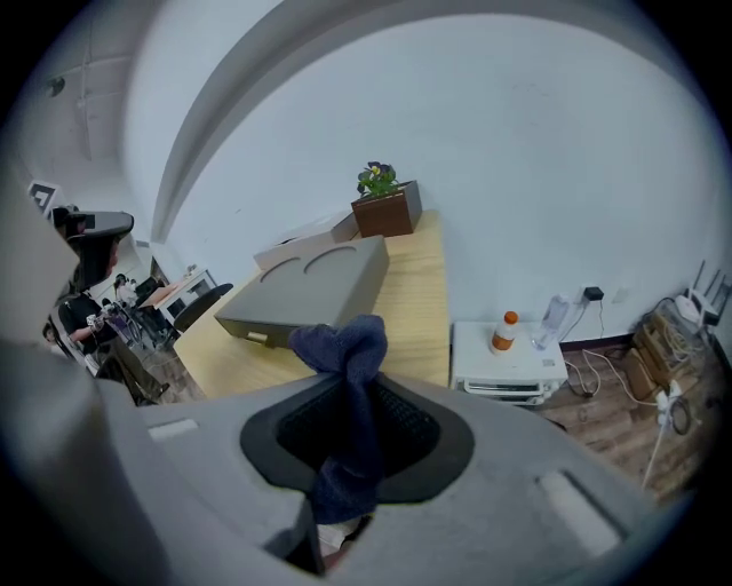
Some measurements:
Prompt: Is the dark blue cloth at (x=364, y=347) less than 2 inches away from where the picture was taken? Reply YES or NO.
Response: NO

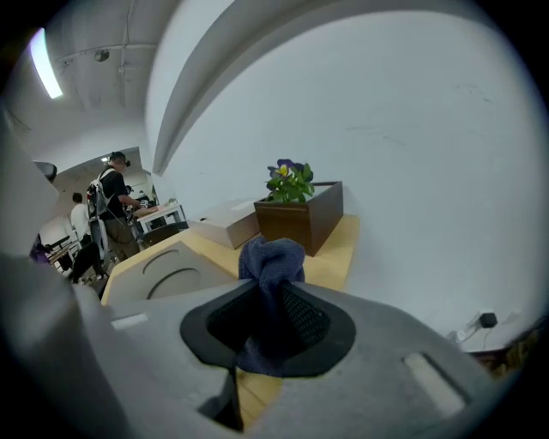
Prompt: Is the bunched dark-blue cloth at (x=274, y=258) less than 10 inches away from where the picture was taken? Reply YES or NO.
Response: YES

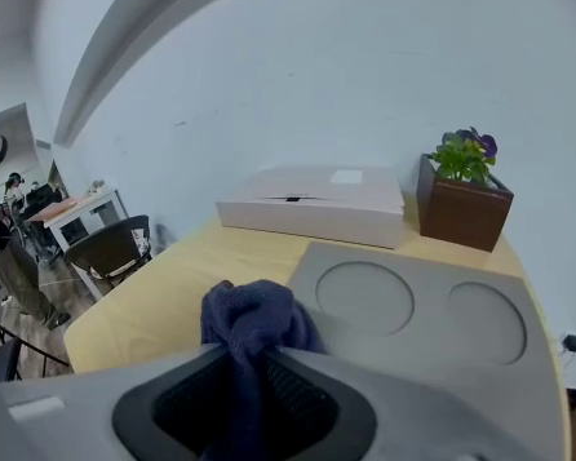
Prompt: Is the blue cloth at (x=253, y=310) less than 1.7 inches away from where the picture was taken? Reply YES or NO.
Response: NO

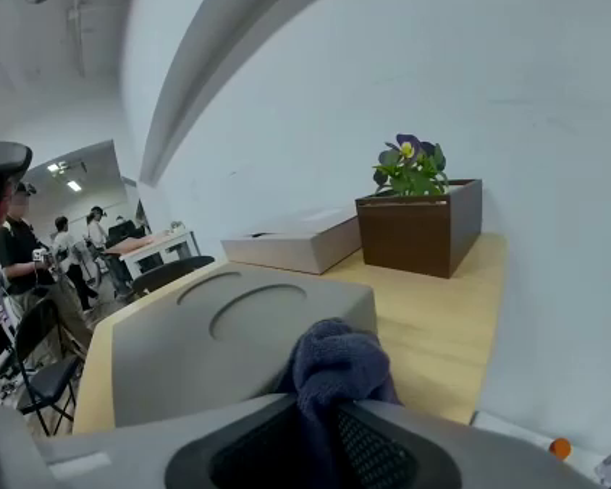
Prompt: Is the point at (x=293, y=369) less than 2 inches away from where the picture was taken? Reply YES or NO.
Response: NO

